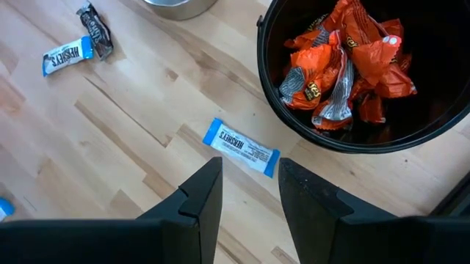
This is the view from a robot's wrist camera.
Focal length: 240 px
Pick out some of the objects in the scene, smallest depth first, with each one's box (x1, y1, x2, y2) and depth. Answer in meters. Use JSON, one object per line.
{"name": "black bucket", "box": [258, 0, 470, 153], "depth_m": 0.186}
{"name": "orange candy wrapper", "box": [279, 45, 332, 110], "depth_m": 0.195}
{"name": "orange candy wrapper", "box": [284, 30, 320, 50], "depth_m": 0.209}
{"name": "orange candy wrapper", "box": [312, 31, 354, 130], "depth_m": 0.209}
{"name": "orange candy wrapper", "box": [400, 54, 412, 73], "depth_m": 0.210}
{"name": "orange candy wrapper", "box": [322, 0, 355, 32], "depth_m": 0.213}
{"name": "orange candy wrapper", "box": [349, 77, 375, 101], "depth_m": 0.214}
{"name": "orange candy wrapper", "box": [359, 93, 386, 123], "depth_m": 0.222}
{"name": "white blue candy bar", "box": [203, 118, 280, 178], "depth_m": 0.286}
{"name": "dark brown candy bar", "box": [76, 1, 113, 60], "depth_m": 0.325}
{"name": "white blue candy bar", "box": [42, 36, 93, 76], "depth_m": 0.331}

